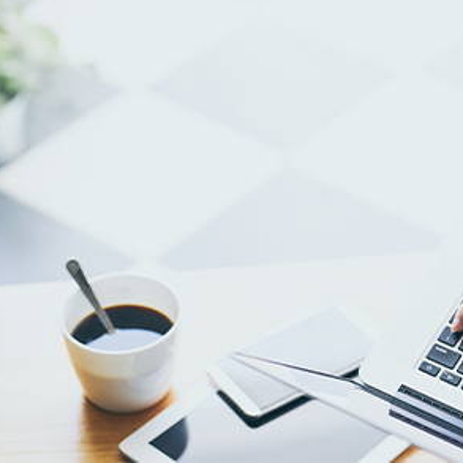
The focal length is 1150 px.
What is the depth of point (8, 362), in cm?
86.8
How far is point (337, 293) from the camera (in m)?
0.933
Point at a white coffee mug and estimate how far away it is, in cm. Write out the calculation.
Location: (130, 364)
Endpoints: (122, 275), (125, 411)
Span in the image = √((125 − 122)² + (411 − 275)²) = 136 px
True span ≈ 9.6 cm
Distance = focal length × true span / span in the image = 1150 × 9.6 / 136 = 81.2 cm
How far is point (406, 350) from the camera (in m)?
0.833
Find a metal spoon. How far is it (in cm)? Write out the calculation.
Location: (89, 294)
Endpoints: (70, 259), (112, 332)
Span in the image = √((112 − 70)² + (332 − 259)²) = 84 px
True span ≈ 6.1 cm
Distance = focal length × true span / span in the image = 1150 × 6.1 / 84 = 83.5 cm
